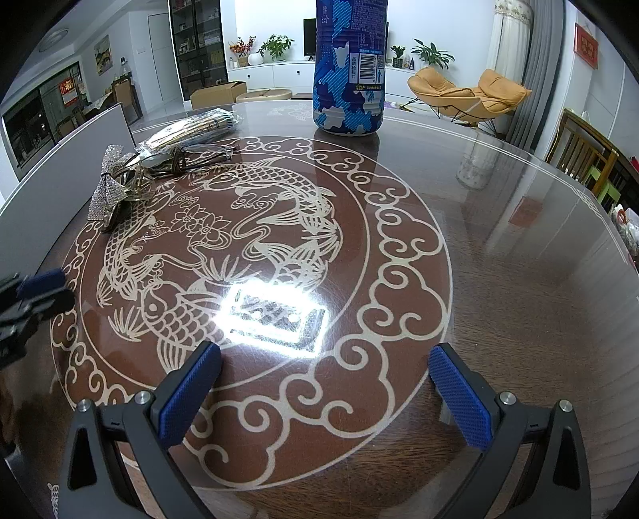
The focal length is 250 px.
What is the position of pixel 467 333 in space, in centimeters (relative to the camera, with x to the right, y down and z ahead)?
(8.3, 3.4, 12.2)

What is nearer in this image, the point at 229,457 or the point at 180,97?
the point at 229,457

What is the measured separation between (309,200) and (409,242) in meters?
0.08

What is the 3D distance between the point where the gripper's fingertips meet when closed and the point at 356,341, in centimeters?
1.8

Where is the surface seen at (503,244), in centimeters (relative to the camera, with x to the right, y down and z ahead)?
(15.2, -2.5, 16.5)

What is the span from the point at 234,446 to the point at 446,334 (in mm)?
125

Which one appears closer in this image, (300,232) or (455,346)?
(455,346)

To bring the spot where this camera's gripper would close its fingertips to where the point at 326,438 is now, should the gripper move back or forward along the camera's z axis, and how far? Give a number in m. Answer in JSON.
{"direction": "back", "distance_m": 0.036}

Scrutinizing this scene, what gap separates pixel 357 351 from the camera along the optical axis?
0.390ft

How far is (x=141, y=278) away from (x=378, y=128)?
0.30 metres

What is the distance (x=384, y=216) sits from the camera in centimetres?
17.8

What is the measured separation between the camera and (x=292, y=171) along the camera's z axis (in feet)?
0.71

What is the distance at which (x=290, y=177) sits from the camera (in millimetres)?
209

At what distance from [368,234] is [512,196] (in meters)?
0.20

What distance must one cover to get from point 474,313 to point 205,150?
1.071ft

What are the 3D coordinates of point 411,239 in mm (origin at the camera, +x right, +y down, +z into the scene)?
(62, -24, 164)

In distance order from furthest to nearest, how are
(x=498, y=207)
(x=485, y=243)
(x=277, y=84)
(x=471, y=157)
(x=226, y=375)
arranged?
(x=277, y=84), (x=471, y=157), (x=498, y=207), (x=485, y=243), (x=226, y=375)

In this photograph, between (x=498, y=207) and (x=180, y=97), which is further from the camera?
(x=180, y=97)

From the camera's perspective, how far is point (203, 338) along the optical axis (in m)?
0.12

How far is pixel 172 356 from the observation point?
0.374 feet

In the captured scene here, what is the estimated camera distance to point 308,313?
13.1 cm

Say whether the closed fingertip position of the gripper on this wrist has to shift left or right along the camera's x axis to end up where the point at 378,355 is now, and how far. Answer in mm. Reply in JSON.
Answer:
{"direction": "right", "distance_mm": 27}

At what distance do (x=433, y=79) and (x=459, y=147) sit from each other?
223.5cm

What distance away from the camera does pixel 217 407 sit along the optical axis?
10.0 cm

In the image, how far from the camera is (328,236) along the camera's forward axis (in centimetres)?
16.5

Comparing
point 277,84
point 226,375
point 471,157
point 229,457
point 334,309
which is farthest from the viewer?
point 277,84

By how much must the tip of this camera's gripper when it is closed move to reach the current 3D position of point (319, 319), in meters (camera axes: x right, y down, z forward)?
(-0.003, -0.012, 0.000)
